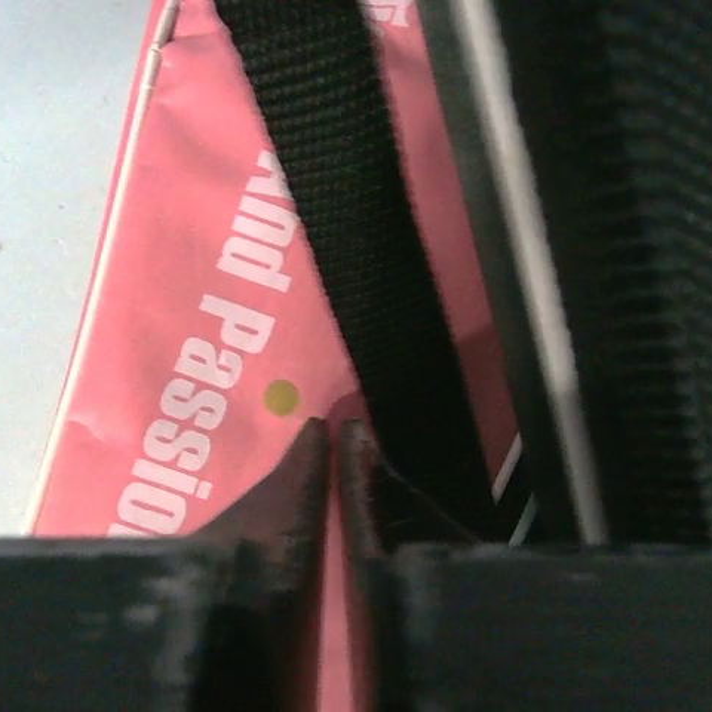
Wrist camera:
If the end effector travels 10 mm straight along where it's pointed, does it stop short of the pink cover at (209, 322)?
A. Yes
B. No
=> A
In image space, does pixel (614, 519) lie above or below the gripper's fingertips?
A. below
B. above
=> A
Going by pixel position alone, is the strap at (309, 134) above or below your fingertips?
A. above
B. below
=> A
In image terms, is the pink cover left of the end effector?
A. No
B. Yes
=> B
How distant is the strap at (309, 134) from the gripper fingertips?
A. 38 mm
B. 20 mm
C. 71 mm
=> C
